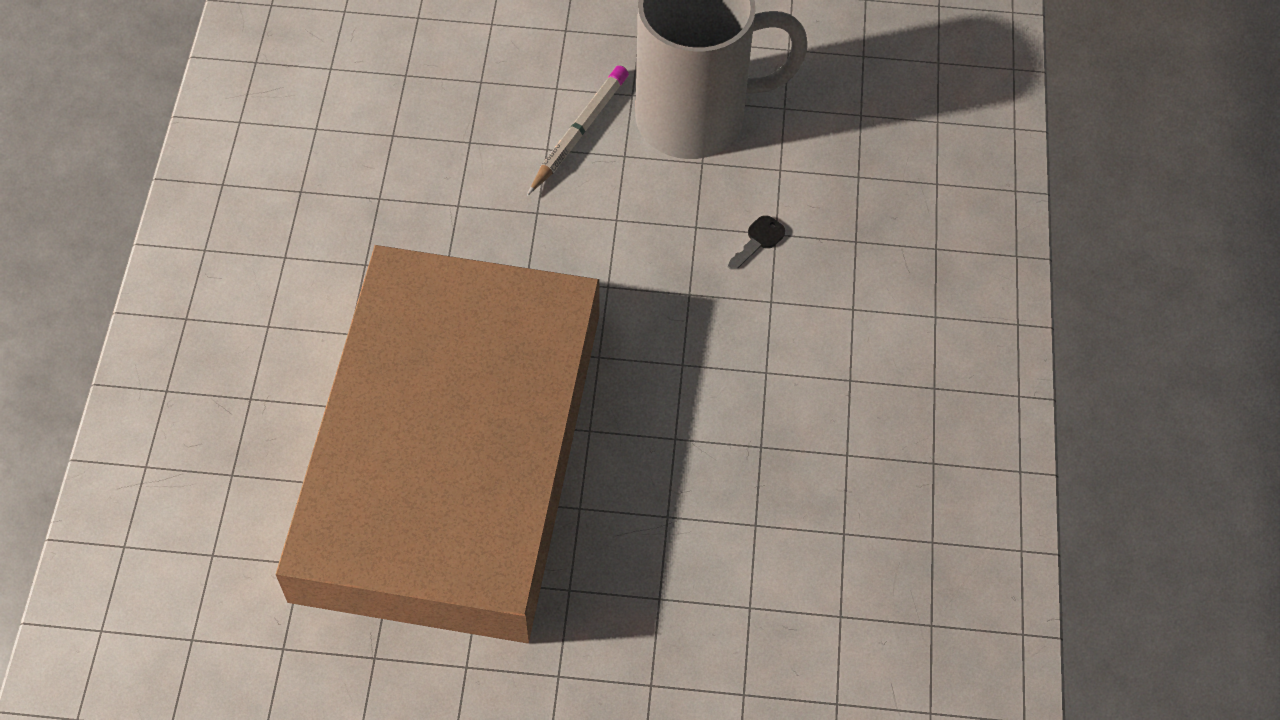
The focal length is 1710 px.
Which is the more faraway one, the pencil near (580, 126) or the box near (444, 445)? pencil
Quick one: depth of the key near (759, 239)? I need it in cm. A rough figure will do. 106
How far back from the lens is the point at (469, 393)? I need it in cm. A rough figure will do. 96
I'd like the distance from the camera to the mug near (702, 81). I need it in cm. A rough figure will do. 103
Checking: how far is the point at (347, 208) from my camera right now? I need it in cm. A rough figure will do. 107
Is the point at (585, 183) nearer to the camera than the point at (467, 462), or the other way round? point at (467, 462)
camera to the point at (466, 292) distance pls
I need it in cm. A rough figure will do. 99
